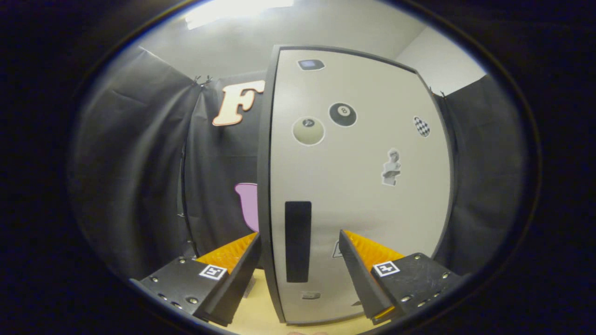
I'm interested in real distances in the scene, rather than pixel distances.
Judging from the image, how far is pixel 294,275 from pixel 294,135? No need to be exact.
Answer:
21 cm
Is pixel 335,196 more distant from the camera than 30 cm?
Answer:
no
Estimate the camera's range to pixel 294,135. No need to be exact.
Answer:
18 cm
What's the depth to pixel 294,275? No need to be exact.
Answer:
16 cm
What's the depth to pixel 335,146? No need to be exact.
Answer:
18 cm
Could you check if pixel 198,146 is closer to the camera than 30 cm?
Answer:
no
